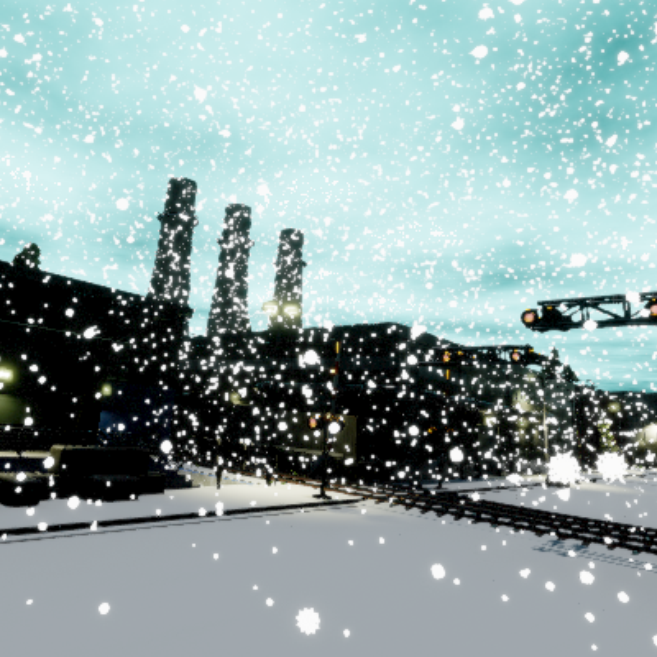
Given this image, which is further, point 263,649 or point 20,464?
point 20,464

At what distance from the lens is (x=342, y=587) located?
44.6 ft

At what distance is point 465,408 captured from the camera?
147 feet

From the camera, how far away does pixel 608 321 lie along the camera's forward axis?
69.8ft

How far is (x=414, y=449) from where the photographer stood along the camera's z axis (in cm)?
3551

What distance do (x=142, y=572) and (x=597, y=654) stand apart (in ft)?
31.4

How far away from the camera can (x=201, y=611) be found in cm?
1077

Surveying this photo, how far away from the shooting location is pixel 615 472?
9.93 ft

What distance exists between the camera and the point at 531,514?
28.1 metres

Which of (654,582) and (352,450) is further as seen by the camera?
(352,450)

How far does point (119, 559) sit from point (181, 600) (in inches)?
128

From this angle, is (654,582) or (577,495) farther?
(577,495)

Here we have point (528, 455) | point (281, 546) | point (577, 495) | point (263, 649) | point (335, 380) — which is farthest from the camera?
point (528, 455)

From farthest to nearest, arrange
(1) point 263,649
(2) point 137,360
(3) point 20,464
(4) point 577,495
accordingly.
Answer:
(4) point 577,495 > (2) point 137,360 > (3) point 20,464 > (1) point 263,649

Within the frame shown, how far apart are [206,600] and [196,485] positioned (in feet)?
47.9

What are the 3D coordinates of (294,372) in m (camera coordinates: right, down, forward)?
(-3.14, 3.55, 44.23)

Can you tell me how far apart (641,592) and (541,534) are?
6.67m

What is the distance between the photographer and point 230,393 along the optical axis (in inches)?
1905

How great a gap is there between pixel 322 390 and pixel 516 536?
1931 centimetres

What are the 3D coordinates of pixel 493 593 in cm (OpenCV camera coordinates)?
(397, 660, 1468)

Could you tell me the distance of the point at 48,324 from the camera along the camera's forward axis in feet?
95.9

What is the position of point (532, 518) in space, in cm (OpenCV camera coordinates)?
(952, 901, 2805)

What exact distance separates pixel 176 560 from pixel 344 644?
18.9 ft
